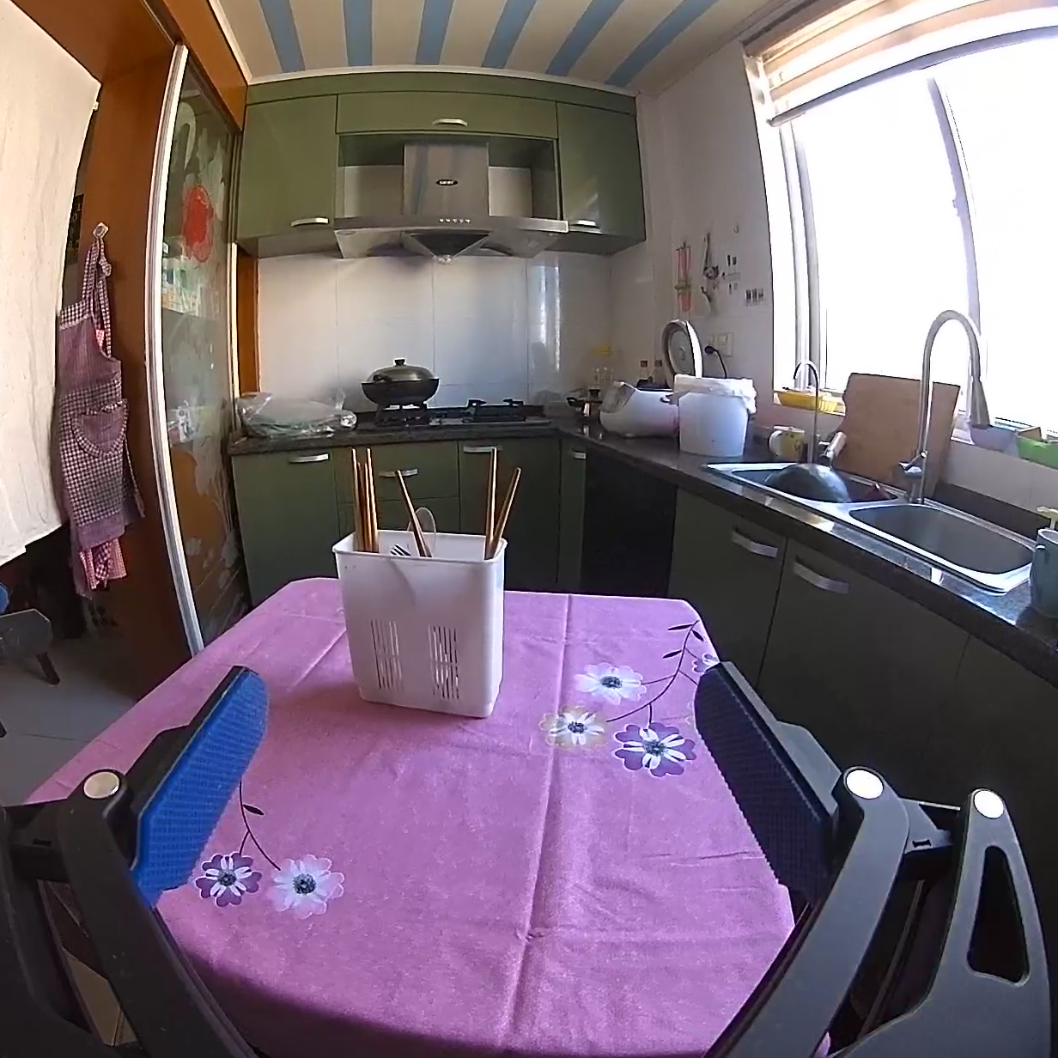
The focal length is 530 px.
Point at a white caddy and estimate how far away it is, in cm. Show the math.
Position in the image: (423, 627)
Edge pixels: (345, 620), (502, 625)
Size in the image = sqrt((502 - 345)^2 + (625 - 620)^2) = 157 px
Physical size ≈ 14.1 cm
Depth = focal length * physical size / size in the image = 530 * 14.1 / 157 = 47.6 cm
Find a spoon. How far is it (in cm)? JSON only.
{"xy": [425, 525], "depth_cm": 47.9}
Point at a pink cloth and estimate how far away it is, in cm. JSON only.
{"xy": [479, 820], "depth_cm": 34.5}
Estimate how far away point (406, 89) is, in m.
1.66
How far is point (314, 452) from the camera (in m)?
1.92
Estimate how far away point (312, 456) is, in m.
1.92
